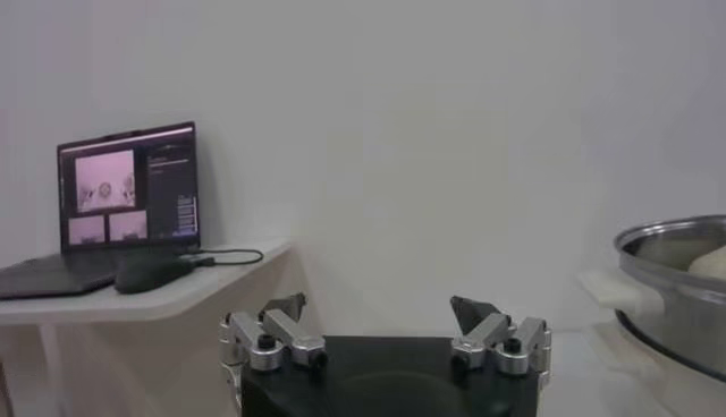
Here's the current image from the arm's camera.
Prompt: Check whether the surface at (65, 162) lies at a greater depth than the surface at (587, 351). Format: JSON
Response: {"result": true}

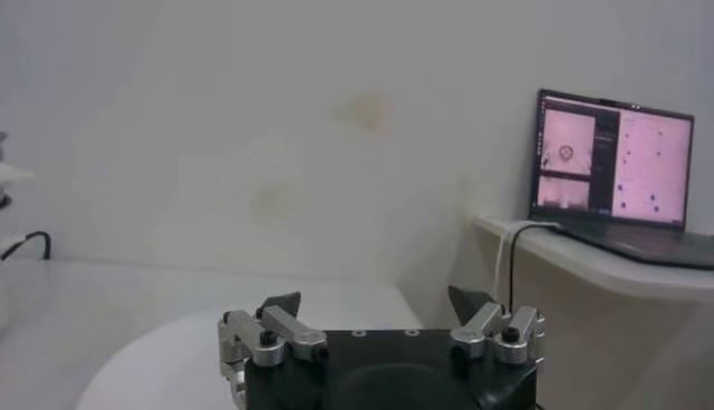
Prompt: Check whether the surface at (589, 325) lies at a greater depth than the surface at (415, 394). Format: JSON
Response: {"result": true}

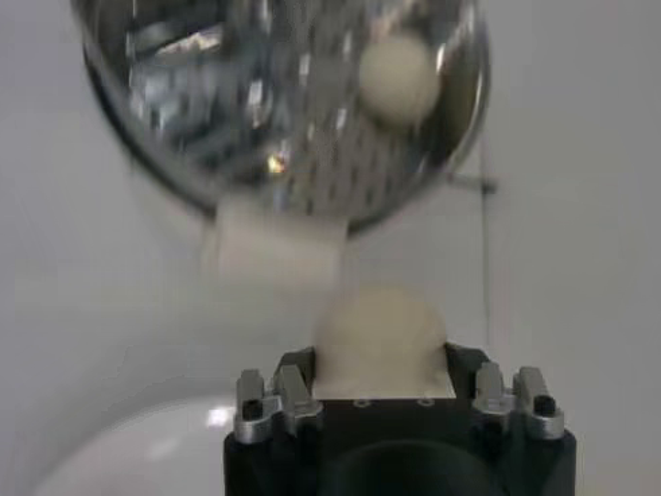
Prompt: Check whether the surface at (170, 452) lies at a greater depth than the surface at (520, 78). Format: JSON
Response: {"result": false}

